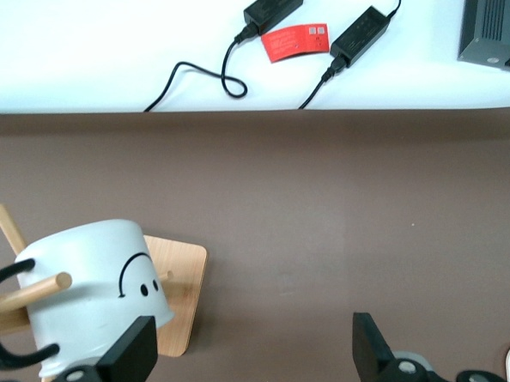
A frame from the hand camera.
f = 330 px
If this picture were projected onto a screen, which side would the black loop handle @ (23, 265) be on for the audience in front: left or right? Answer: left
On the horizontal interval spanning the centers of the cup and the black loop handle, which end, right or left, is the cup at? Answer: right
